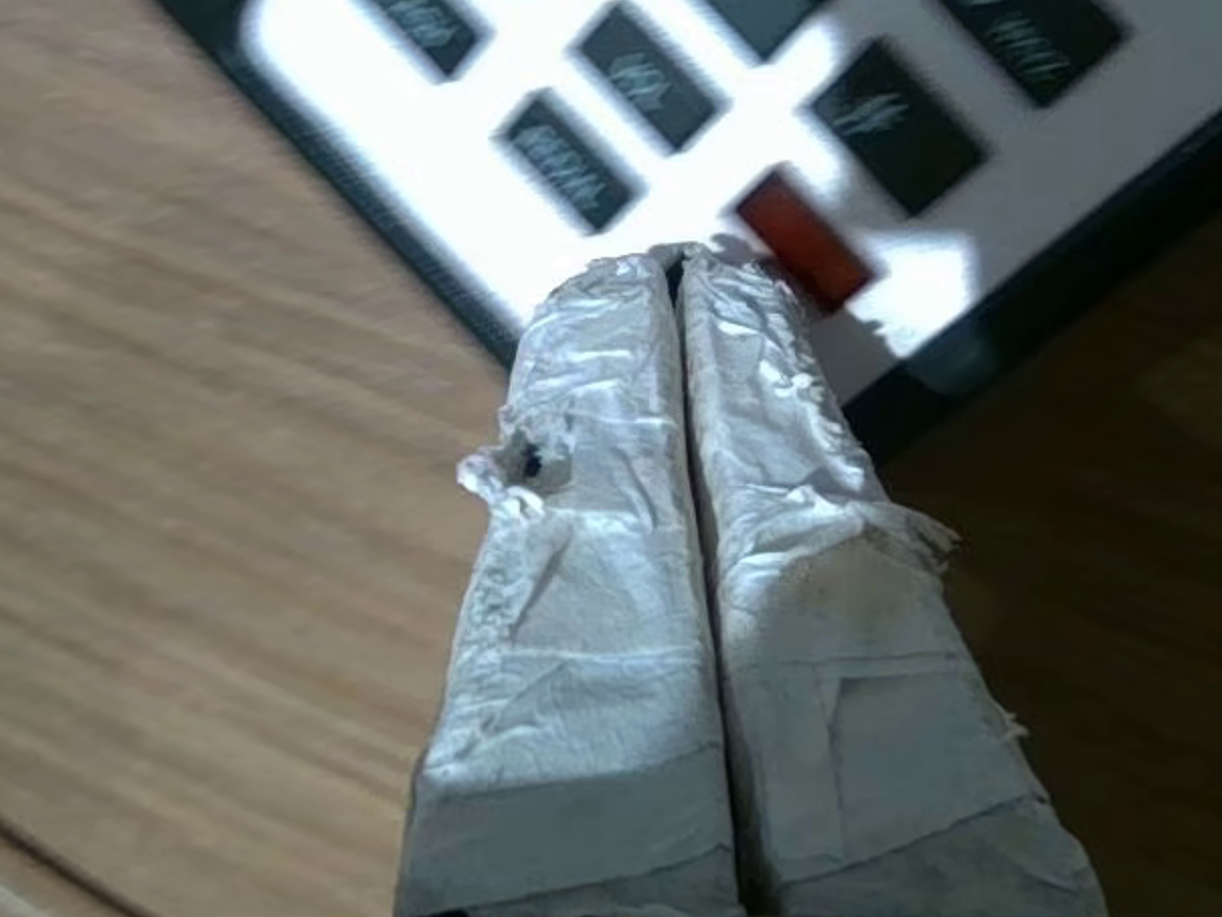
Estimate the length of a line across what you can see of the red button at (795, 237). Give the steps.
Real size: about 1.4 cm
Opposite edges: (753, 190), (849, 296)
Size in the image = sqrt((849 - 753)^2 + (296 - 190)^2) = 143 px
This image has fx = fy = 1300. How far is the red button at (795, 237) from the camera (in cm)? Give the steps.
Depth = focal length * real size / size in the image = 1300 * 1.4 / 143 = 12.7 cm
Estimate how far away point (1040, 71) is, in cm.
11.0
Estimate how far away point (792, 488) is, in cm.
9.4
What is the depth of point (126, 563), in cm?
20.0
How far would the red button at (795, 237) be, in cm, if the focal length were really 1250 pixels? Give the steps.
Depth = focal length * real size / size in the image = 1250 * 1.4 / 143 = 12.2 cm
